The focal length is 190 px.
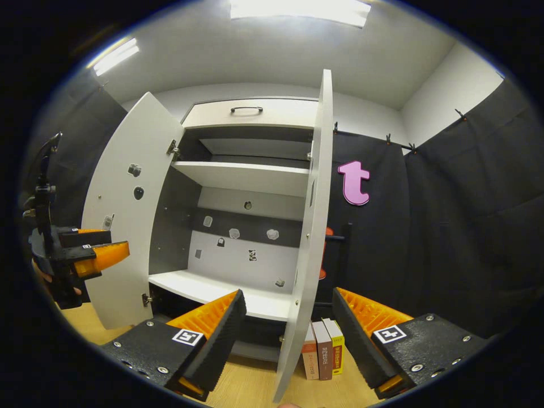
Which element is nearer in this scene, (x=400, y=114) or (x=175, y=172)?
(x=175, y=172)

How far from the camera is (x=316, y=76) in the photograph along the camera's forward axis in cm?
147.0

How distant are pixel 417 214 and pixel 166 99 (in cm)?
268.9

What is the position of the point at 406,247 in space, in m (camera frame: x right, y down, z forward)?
(0.574, 0.214, 0.605)

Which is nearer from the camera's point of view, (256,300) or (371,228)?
(256,300)

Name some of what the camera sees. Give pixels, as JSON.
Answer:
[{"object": "wooden floor", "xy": [251, 389]}]

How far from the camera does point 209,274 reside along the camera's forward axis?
58.4 centimetres

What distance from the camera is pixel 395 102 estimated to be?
125.7cm

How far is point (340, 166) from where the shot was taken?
730mm

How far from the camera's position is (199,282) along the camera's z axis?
469mm

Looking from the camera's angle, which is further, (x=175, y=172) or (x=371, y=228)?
(x=371, y=228)

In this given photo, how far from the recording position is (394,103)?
1.284 metres

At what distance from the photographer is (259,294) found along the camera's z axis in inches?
18.65

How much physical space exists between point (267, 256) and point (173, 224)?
338 millimetres

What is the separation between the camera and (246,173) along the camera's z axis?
468 mm

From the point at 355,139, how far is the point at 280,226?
23.55 inches

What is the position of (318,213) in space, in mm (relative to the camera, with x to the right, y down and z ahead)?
(41, 9, 156)

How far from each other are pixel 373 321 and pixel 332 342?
342 millimetres
